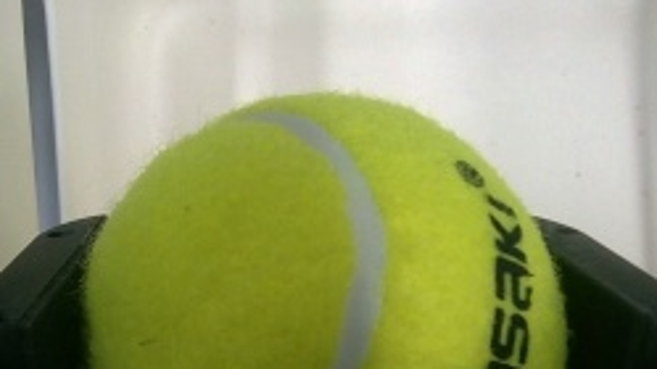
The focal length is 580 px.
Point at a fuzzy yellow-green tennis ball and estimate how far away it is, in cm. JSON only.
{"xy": [323, 301], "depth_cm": 6.4}
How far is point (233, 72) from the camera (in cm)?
23.8
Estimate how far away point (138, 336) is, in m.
0.073
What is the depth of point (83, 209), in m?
0.231
